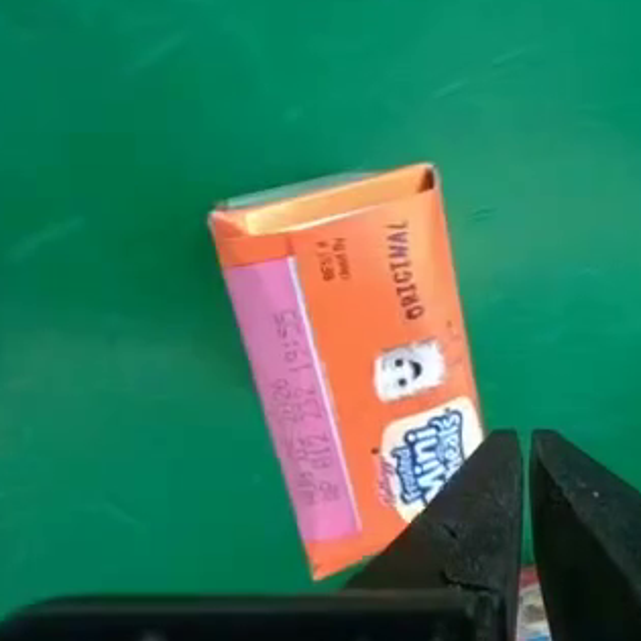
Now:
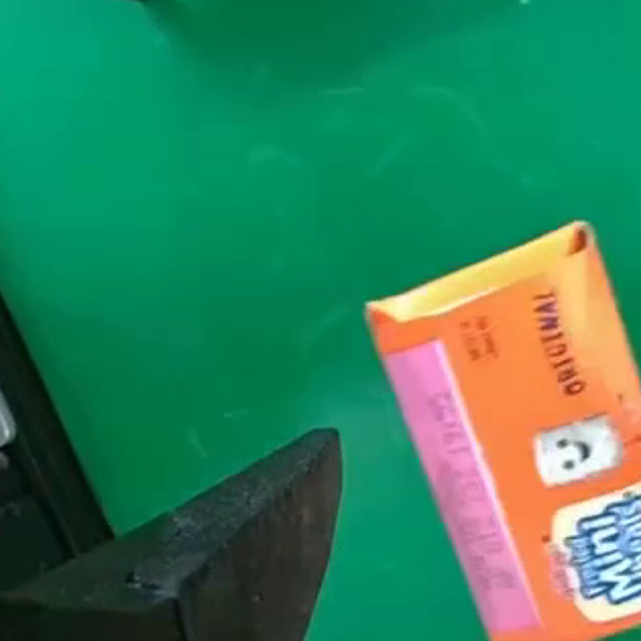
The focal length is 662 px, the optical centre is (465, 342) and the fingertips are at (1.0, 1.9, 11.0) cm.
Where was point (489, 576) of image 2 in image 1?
[315, 490]
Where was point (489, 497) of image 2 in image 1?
[326, 413]
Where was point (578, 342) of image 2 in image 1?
[421, 272]
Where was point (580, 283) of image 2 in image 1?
[427, 218]
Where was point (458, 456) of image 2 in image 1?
[300, 374]
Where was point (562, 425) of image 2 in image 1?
[400, 346]
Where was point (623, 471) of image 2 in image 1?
[446, 388]
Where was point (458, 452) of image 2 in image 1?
[300, 370]
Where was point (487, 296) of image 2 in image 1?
[344, 219]
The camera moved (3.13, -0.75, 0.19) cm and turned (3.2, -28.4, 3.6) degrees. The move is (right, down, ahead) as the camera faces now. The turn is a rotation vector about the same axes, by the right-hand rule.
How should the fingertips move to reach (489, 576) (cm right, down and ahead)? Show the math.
Same point in image 1: (315, 490)
Lens distortion: small
Without the rotation = (315, 490) rotated by (-3.2, 28.4, -3.6) degrees = (662, 532)
Disparity in x = 662 - 489 = 173 px
Pixels from centre = 662 - 465 = 197 px
Depth = (focal length * move right - pixels from centre * move ahead) / disparity = (662 * 3.13 - 197 * 0.19) / 173 = (2072.06 - 37.43) / 173 = 2034.63 / 173 = 11.8 cm
Right of the camera = (x - centre x) * depth / focal length = (489 - 465) * 11.8 / 662 = 0.4 cm
Down from the camera = (y - centre y) * depth / focal length = (576 - 342) * 11.8 / 662 = 4.2 cm
Offset = (right, down, depth) - fingertips = (0.4, 4.2, 11.8) - (1.0, 1.9, 11.0) = (-0.6, 2.3, 0.8) cm
Between the fingers? no
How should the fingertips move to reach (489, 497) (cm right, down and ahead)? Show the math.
Same point in image 1: (326, 413)
Lens distortion: small
Without the rotation = (326, 413) rotated by (-3.2, 28.4, -3.6) degrees = (668, 452)
Disparity in x = 668 - 489 = 179 px
Pixels from centre = 668 - 465 = 203 px
Depth = (focal length * move right - pixels from centre * move ahead) / disparity = (662 * 3.13 - 203 * 0.19) / 179 = (2072.06 - 38.57) / 179 = 2033.49 / 179 = 11.4 cm
Right of the camera = (x - centre x) * depth / focal length = (489 - 465) * 11.4 / 662 = 0.4 cm
Down from the camera = (y - centre y) * depth / focal length = (497 - 342) * 11.4 / 662 = 2.7 cm
Offset = (right, down, depth) - fingertips = (0.4, 2.7, 11.4) - (1.0, 1.9, 11.0) = (-0.6, 0.8, 0.4) cm
Between the fingers? yes
